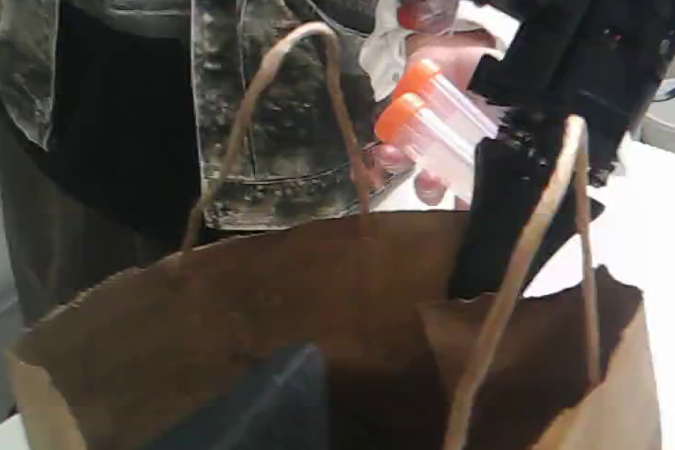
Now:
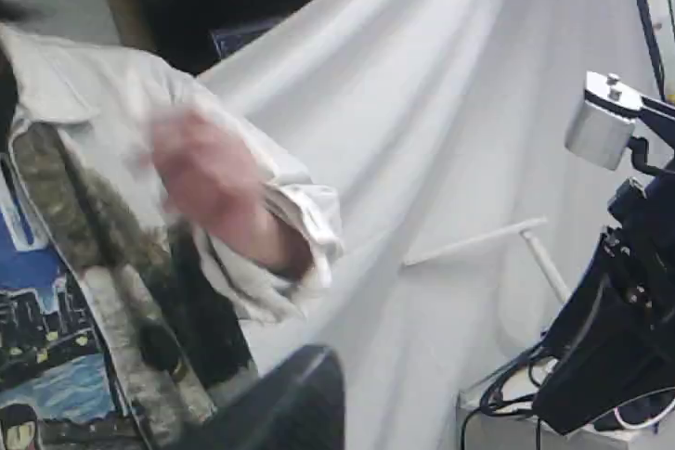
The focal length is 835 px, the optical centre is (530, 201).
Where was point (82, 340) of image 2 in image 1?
out of view
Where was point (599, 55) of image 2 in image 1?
out of view
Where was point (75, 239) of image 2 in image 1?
out of view
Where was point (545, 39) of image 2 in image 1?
out of view
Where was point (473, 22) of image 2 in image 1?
out of view
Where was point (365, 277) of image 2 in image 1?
out of view
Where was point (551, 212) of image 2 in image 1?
out of view
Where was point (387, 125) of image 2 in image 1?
out of view
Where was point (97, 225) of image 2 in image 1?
out of view
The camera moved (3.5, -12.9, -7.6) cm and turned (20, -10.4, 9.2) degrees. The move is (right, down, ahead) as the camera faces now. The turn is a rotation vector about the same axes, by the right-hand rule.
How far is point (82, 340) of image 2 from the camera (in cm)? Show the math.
Match in image 1: out of view, so can't triangulate
Estimated depth ≈ 75.9 cm
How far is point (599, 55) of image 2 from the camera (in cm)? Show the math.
Match in image 1: out of view, so can't triangulate
Estimated depth ≈ 196.1 cm
